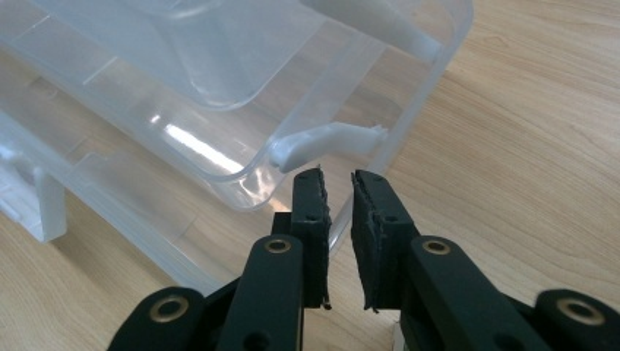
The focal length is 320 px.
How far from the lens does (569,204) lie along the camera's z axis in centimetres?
21.1

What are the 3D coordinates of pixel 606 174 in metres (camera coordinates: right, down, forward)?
(0.205, 0.000, 0.218)

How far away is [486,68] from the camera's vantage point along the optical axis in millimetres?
266

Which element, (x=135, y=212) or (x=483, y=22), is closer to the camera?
(x=135, y=212)

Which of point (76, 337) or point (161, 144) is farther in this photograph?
point (161, 144)

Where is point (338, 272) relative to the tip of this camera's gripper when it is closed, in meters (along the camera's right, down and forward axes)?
(0.009, 0.054, 0.086)

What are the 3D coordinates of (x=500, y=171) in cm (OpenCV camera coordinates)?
(13.6, -0.3, 22.4)

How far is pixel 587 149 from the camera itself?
0.747 feet

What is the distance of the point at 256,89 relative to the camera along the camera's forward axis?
0.270m

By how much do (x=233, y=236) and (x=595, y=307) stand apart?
7.56 inches

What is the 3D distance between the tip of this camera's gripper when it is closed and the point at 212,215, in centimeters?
13.7

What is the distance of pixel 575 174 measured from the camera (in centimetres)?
22.0

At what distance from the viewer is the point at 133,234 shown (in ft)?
0.715

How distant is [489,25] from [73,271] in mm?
385

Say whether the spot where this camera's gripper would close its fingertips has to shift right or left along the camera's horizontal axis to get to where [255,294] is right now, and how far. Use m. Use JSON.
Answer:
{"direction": "left", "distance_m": 0.019}

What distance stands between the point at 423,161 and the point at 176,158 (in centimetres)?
18.5

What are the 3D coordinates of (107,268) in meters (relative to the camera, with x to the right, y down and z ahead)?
(-0.132, 0.061, 0.207)

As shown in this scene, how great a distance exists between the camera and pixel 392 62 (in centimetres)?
27.3

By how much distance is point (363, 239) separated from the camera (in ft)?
0.296

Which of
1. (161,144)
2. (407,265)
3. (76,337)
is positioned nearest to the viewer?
(407,265)

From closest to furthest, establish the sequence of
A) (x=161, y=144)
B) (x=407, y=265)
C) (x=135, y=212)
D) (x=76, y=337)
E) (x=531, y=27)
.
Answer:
(x=407, y=265), (x=76, y=337), (x=135, y=212), (x=161, y=144), (x=531, y=27)

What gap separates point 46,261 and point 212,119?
0.492 feet

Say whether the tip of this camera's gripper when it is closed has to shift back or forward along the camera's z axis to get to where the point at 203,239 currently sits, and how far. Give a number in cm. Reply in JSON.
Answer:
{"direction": "forward", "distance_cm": 10.4}

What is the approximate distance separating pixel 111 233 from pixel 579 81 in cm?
37.5

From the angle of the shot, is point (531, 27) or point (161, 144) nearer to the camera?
point (161, 144)

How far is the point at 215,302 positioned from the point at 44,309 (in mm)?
207

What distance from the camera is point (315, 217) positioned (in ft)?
0.266
